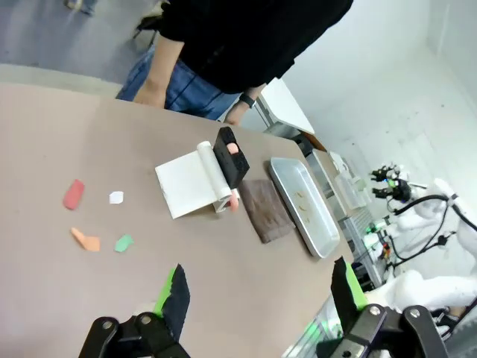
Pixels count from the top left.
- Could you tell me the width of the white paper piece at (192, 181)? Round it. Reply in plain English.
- Probably around 0.11 m.
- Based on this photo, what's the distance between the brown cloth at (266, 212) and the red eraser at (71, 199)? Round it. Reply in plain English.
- 0.47 m or so.
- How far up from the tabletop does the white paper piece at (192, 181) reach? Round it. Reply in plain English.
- I'd say 0.09 m.
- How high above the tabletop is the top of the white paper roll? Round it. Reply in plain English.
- Its top is 0.10 m up.
